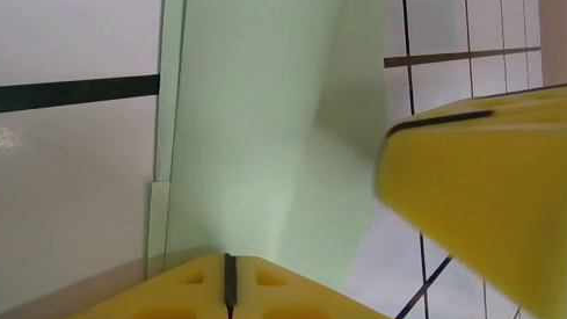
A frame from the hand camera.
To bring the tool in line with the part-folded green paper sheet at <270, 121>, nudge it right.
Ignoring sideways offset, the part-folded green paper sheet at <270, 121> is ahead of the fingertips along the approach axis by 3.8 centimeters.
